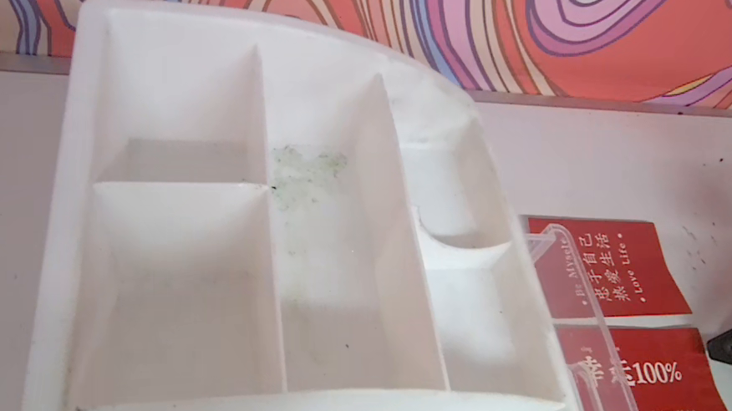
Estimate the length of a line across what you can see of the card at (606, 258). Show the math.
Real size ≈ 9.5 cm
Opposite edges: (605, 220), (609, 316)
Apparent size = √((609 - 605)² + (316 - 220)²) = 96 px
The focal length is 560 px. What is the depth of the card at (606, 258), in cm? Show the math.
Depth = focal length × real size / apparent size = 560 × 9.5 / 96 = 55.4 cm
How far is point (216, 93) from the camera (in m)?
0.219
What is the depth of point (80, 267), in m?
0.148
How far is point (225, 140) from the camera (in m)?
0.231
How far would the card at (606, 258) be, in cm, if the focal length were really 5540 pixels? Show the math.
Depth = focal length × real size / apparent size = 5540 × 9.5 / 96 = 548.2 cm
